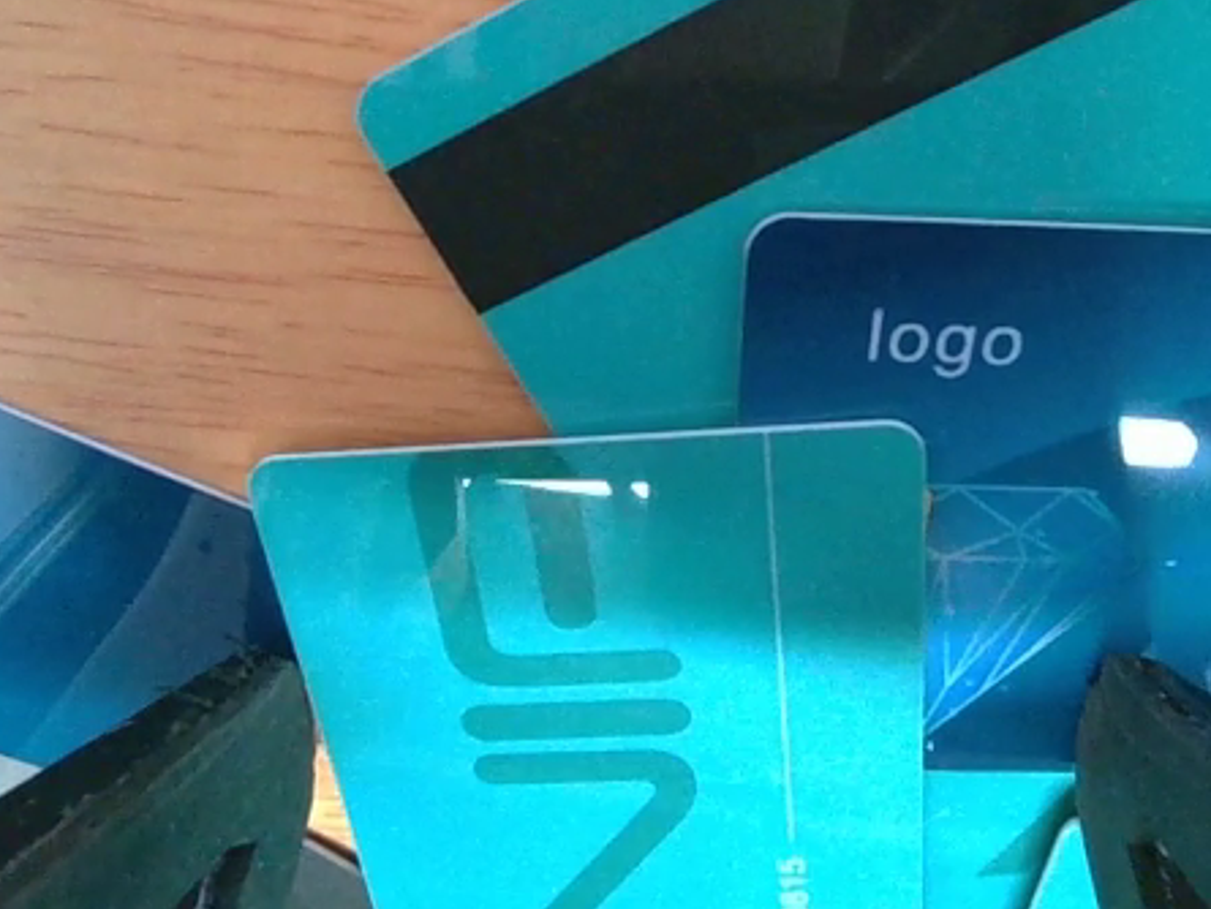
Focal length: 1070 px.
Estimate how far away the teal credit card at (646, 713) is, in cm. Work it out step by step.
Real size ≈ 5.4 cm
Edge pixels: (319, 713), (918, 713)
Size in pixels = 918 - 319 = 599 px
Depth = focal length · real size / size in pixels = 1070 · 5.4 / 599 = 9.6 cm
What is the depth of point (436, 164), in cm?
7.5
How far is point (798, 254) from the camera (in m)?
0.077
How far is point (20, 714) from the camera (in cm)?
9.7
